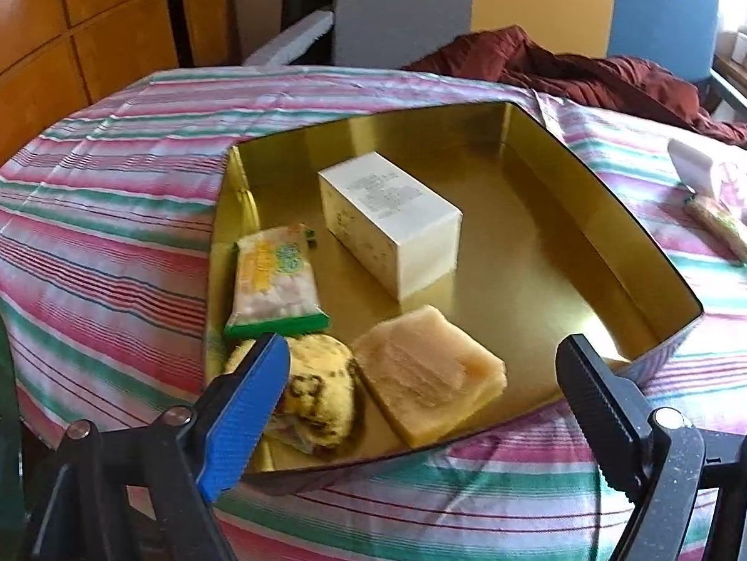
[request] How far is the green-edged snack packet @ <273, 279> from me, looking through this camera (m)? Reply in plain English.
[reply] Relative to the camera, the green-edged snack packet @ <273, 279> sits at a depth of 0.225m.
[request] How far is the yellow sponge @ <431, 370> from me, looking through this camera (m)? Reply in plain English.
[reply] Relative to the camera, the yellow sponge @ <431, 370> sits at a depth of 0.179m.
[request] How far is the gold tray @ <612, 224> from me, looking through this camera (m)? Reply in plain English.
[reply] Relative to the camera, the gold tray @ <612, 224> sits at a depth of 0.266m.
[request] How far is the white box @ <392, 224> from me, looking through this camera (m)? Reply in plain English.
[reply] Relative to the camera, the white box @ <392, 224> sits at a depth of 0.230m.
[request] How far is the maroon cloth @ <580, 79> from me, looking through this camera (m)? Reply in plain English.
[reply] Relative to the camera, the maroon cloth @ <580, 79> sits at a depth of 0.598m.
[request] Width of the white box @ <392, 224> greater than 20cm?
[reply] No
